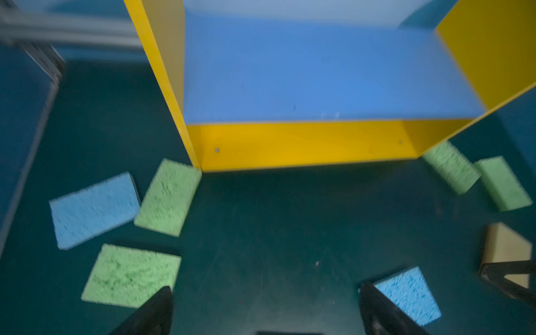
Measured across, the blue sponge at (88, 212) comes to 7.7 cm.
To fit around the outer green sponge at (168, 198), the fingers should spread 7.4 cm.
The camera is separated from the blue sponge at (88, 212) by 30.1 cm.
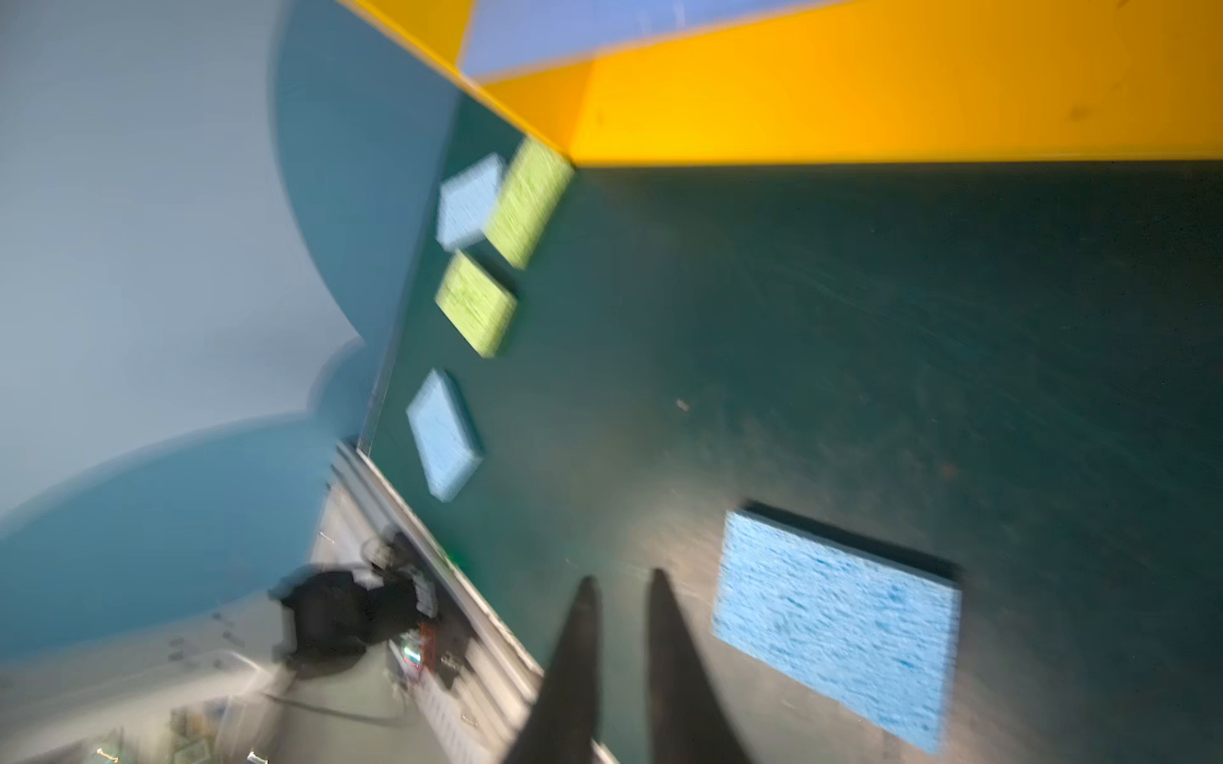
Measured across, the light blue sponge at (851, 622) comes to 7.9 cm.
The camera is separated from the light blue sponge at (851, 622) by 23.9 cm.
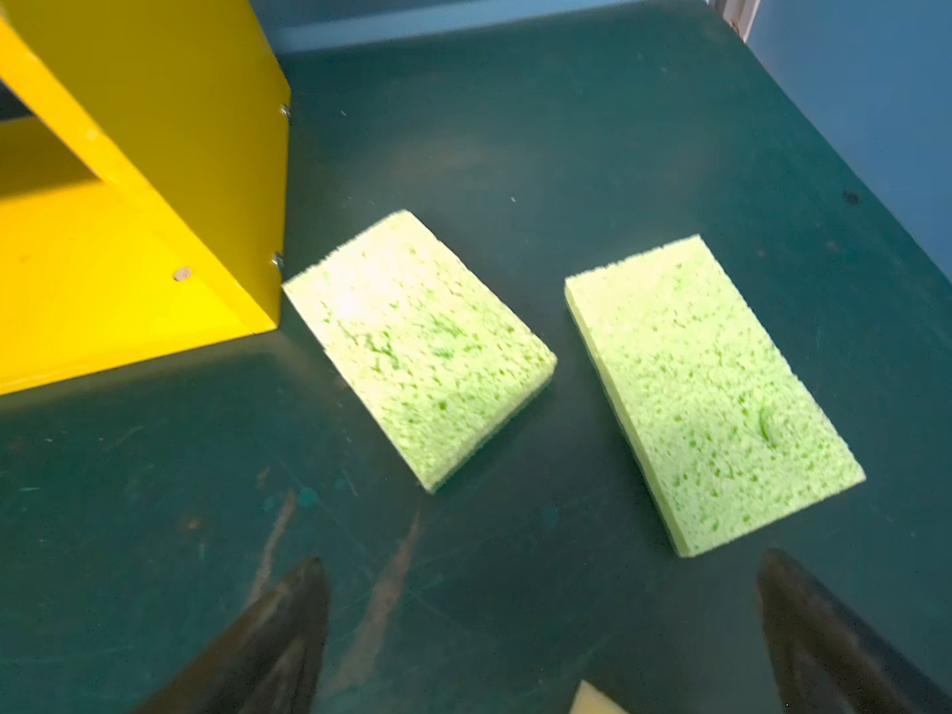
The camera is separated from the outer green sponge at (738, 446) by 16.7 cm.
